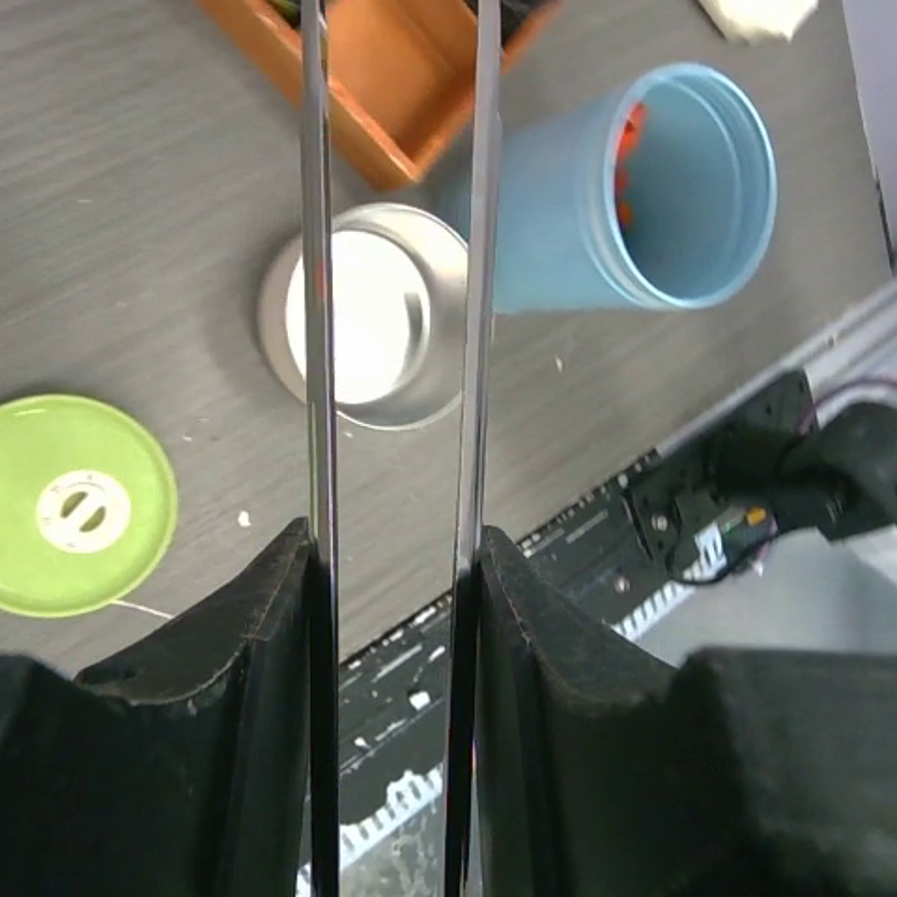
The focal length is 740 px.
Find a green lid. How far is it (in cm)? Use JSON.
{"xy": [53, 490], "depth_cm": 36.8}
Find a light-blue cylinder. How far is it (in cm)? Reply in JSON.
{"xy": [701, 195], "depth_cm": 38.6}
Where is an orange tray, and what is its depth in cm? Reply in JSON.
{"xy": [402, 55], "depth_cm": 41.9}
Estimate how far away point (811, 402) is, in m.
0.615
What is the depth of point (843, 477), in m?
0.452
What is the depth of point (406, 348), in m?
0.445
